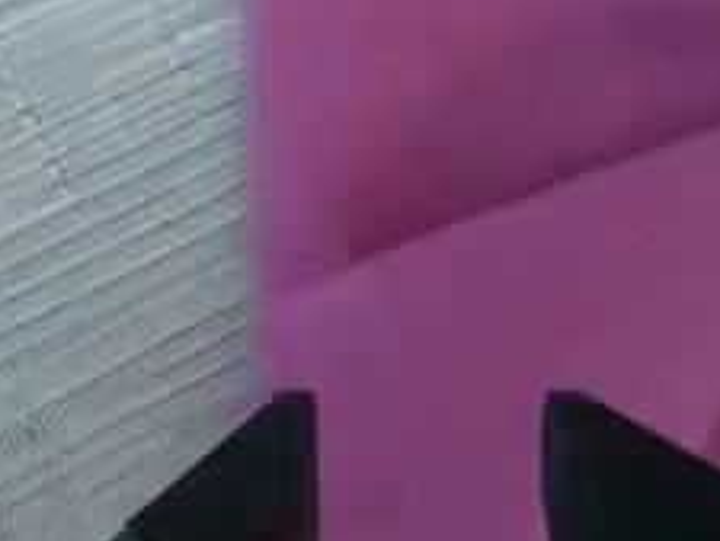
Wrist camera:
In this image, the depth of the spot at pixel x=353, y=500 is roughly sixteen centimetres.
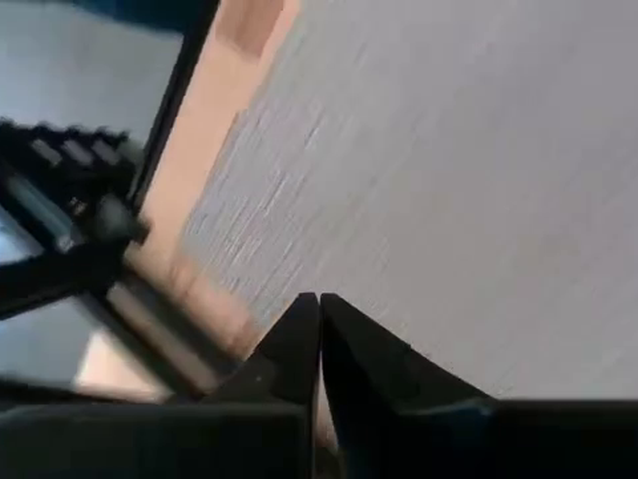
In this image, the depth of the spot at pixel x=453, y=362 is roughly twenty-nine centimetres.
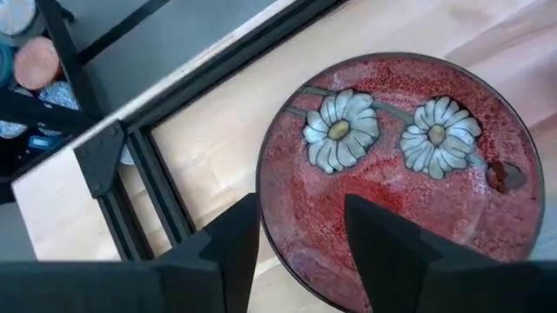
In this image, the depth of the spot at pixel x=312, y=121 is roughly twenty-six centimetres.
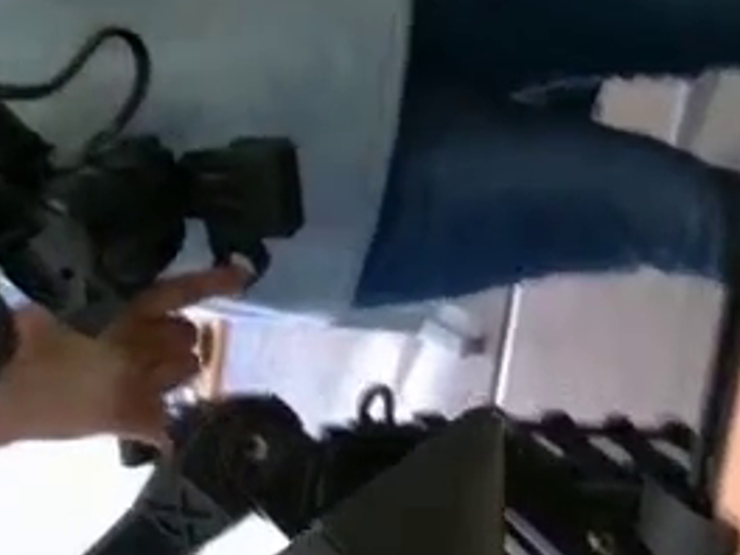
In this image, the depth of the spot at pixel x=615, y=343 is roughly one hundred sixty-four centimetres.
